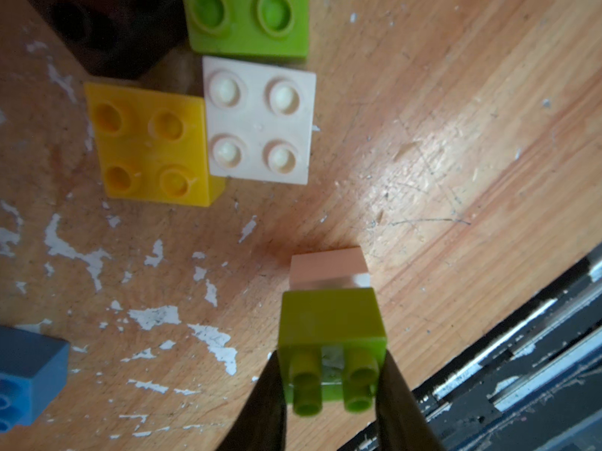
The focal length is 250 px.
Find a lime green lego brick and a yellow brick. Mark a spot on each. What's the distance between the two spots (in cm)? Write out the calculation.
Lime green lego brick: at (262, 29), depth ≈ 7.1 cm
Yellow brick: at (149, 126), depth ≈ 7.5 cm
Difference in the image plane ≈ 4.2 cm
Depth difference = 7.5 − 7.1 = 0.4 cm
Straight-line distance = √(difference in the image plane² + depth difference²) = √(4.2² + 0.4²) = 4.2 cm
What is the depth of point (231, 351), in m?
0.135
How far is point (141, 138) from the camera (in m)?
0.077
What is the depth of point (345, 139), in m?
0.098
